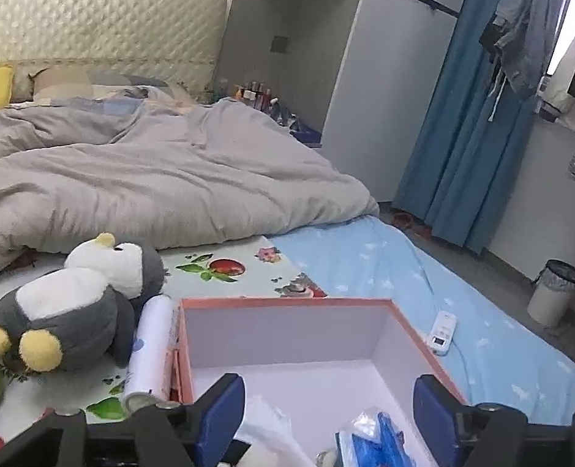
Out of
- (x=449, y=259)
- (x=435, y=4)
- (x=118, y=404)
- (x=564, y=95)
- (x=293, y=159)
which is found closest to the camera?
(x=118, y=404)

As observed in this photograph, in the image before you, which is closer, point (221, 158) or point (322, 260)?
point (322, 260)

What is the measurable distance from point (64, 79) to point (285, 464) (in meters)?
1.754

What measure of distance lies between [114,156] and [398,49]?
5.485ft

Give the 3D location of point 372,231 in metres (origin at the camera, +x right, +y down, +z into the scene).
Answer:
(0.212, -0.006, 1.137)

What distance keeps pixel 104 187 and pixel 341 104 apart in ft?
4.943

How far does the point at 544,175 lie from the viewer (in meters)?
2.151

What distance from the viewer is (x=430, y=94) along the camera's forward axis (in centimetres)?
242.9

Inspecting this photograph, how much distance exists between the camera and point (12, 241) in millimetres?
657

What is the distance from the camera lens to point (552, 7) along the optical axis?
4.146 feet

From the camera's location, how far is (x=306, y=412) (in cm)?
57.5

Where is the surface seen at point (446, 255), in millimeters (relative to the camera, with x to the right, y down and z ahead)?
(878, 113, 2434)

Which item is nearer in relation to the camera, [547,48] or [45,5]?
[547,48]

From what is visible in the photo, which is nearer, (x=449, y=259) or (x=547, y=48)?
(x=547, y=48)

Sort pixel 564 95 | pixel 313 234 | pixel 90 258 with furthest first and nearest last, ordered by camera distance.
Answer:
pixel 564 95 > pixel 313 234 > pixel 90 258

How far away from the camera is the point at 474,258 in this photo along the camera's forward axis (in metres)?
2.464

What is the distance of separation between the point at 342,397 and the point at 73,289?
394mm

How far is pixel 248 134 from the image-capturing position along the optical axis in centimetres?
133.2

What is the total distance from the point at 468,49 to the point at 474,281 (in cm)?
127.5

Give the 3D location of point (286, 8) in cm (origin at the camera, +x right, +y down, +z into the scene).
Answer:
(-2.4, -115.8, 216.0)

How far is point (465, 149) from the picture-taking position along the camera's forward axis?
232.0 centimetres

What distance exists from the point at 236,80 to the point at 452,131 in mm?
1219

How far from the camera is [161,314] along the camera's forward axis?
0.626 m
